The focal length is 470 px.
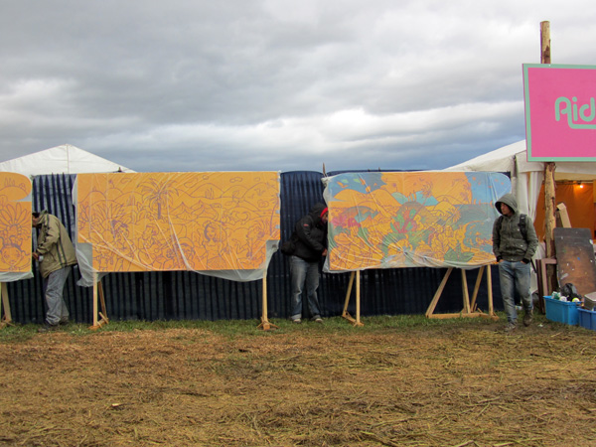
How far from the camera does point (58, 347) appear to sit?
643 cm

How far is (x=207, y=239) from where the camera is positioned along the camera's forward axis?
24.5 feet

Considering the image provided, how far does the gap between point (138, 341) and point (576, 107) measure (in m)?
8.23

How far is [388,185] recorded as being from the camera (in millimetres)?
7734

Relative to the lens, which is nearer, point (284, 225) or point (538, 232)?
point (284, 225)

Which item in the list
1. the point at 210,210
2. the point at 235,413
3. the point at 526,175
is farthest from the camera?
the point at 526,175

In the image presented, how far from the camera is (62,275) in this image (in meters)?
7.55

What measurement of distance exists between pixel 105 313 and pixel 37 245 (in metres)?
1.56

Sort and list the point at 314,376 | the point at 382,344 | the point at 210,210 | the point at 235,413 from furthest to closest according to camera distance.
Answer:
1. the point at 210,210
2. the point at 382,344
3. the point at 314,376
4. the point at 235,413

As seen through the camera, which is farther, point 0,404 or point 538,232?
point 538,232

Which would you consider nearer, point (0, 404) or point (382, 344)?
point (0, 404)

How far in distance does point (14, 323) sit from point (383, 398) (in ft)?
21.7

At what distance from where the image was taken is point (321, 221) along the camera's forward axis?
25.2ft

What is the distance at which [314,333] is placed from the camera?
23.1 feet

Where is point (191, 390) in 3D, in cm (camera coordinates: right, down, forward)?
(-104, 163, 461)

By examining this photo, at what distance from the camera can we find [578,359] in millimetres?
5570

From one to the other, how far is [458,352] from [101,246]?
5446 millimetres

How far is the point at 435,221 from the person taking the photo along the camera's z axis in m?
7.82

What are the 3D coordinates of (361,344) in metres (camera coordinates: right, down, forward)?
(0.85, 1.62, 6.35)

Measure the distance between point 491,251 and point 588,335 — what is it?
1.87m

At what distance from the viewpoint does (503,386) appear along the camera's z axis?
4609 mm

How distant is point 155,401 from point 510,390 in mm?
3332

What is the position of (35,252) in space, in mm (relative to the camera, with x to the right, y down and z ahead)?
(-4171, 465, 7512)
